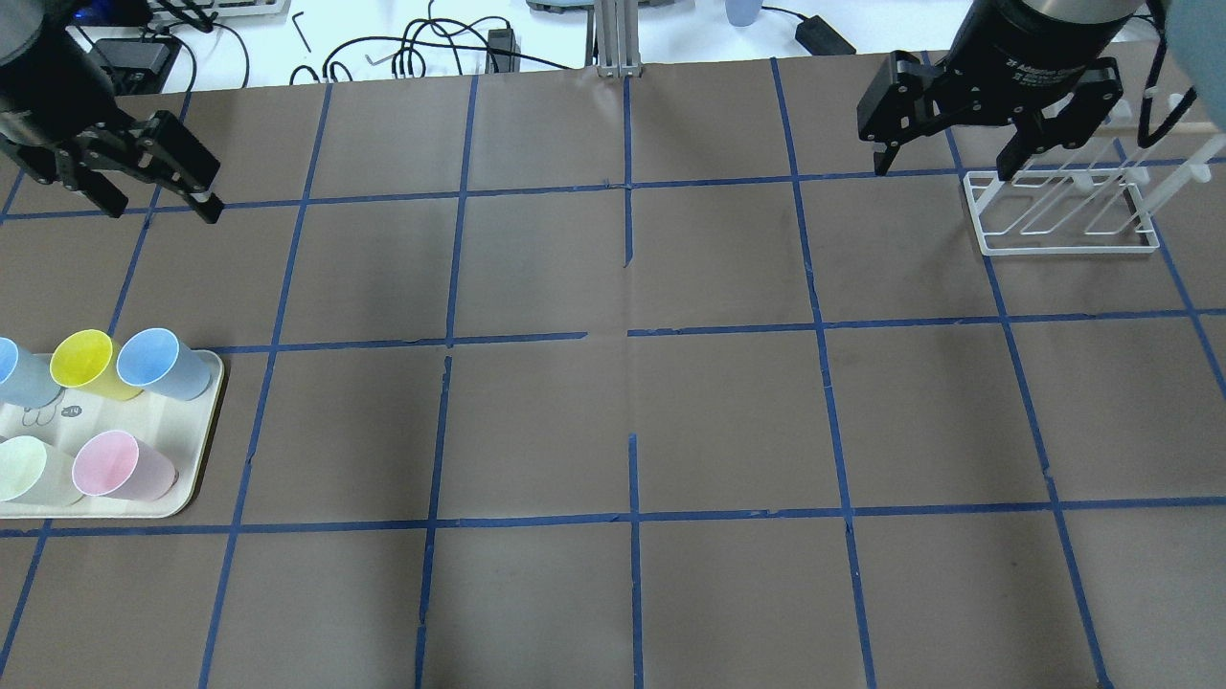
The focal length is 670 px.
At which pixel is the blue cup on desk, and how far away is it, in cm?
(739, 12), 118.3 cm
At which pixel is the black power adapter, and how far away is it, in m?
(813, 34), 1.164 m
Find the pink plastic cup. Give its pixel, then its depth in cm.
(110, 464), 80.2 cm
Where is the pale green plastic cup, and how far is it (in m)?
(33, 471), 0.788 m
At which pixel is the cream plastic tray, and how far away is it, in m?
(96, 506), 0.821 m
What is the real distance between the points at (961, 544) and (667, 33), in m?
0.97
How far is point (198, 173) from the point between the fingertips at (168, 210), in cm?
9.5
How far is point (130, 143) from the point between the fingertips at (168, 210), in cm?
10.2
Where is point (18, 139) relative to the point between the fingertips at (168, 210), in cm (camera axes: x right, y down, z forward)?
-1.8, -2.3, -12.2
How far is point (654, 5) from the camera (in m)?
1.23
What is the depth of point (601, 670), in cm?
71.8
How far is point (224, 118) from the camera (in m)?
1.09
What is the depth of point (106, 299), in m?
0.95
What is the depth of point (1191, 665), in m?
0.69
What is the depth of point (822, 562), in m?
0.75
